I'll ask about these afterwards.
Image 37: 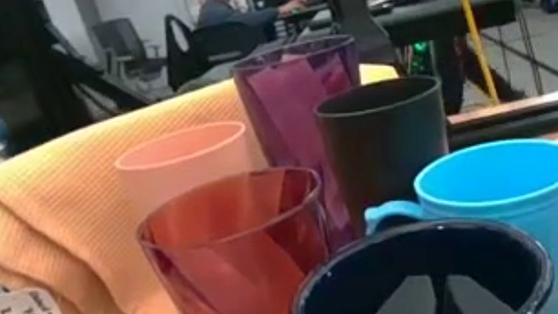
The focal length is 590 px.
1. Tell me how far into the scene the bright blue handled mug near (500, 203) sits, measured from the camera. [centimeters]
26.1
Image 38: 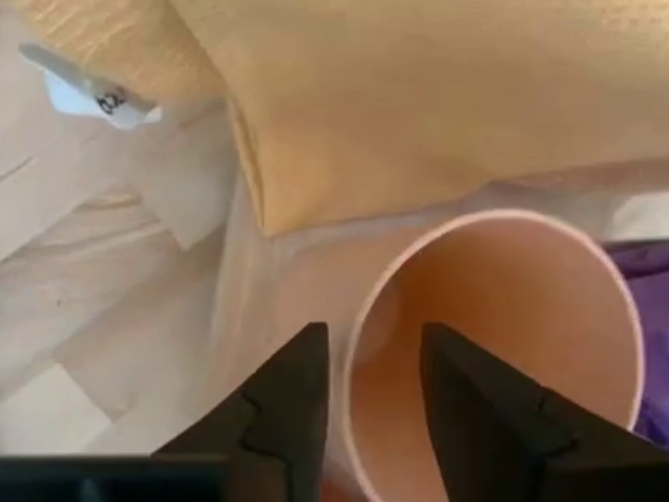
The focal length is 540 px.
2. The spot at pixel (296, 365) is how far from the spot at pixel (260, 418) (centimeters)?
1.8
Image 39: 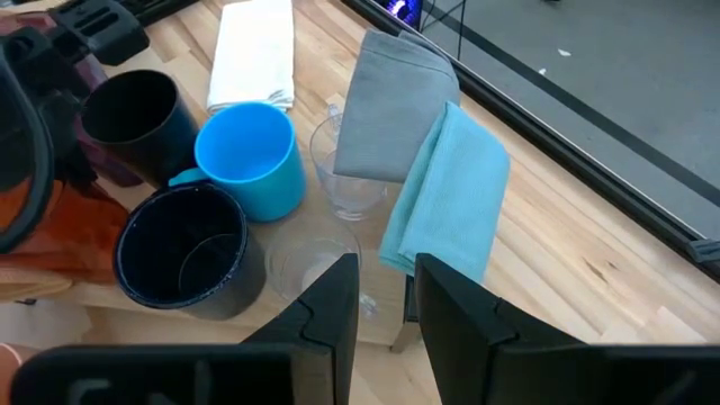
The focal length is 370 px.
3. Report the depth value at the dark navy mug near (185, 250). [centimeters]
35.6
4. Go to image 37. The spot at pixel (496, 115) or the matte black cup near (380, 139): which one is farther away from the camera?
spot at pixel (496, 115)
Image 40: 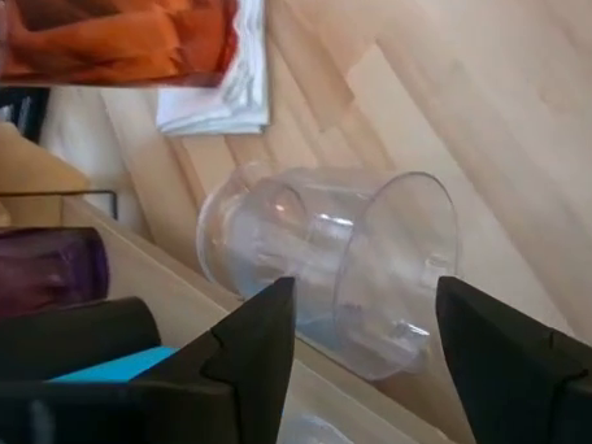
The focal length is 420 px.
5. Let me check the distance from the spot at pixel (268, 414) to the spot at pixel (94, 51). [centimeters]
19.5
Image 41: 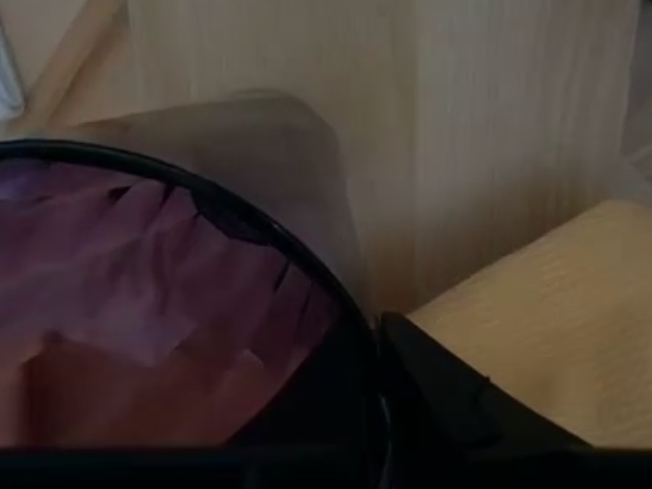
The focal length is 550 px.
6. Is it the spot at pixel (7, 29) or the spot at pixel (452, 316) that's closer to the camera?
spot at pixel (452, 316)
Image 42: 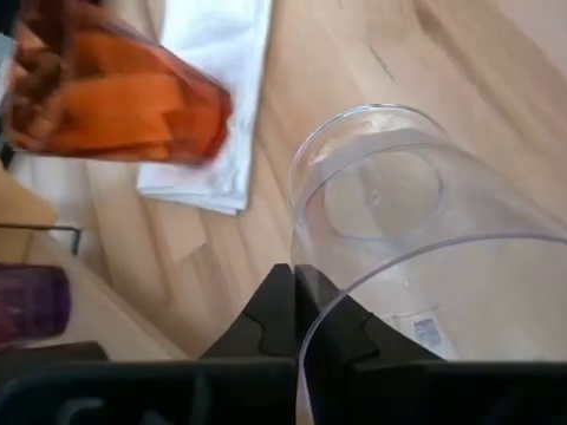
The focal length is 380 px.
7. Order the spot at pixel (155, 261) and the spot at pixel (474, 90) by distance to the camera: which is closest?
spot at pixel (474, 90)
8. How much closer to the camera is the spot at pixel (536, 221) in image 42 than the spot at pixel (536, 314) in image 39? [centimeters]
21.6
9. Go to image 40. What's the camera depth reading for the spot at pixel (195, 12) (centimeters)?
22.8
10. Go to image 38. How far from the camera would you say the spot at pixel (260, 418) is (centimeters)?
6.6
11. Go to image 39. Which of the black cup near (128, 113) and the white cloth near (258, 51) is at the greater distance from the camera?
white cloth
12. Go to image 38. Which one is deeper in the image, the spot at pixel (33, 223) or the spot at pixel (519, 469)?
spot at pixel (33, 223)
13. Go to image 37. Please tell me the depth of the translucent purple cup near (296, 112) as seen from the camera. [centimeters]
40.0
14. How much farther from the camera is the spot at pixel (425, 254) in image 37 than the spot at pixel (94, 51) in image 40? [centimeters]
5.3
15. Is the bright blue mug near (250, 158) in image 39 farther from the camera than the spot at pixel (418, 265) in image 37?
Yes.
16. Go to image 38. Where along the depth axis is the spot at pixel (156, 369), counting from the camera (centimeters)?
26.5
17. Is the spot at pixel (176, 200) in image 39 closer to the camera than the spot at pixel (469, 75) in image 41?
No.
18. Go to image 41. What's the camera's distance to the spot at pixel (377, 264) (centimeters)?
25.5
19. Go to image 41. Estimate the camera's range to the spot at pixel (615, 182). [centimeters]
24.0
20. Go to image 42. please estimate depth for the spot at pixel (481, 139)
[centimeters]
17.7
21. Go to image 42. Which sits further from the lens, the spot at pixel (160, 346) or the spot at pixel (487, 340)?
spot at pixel (160, 346)
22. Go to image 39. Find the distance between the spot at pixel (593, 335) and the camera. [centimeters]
36.6
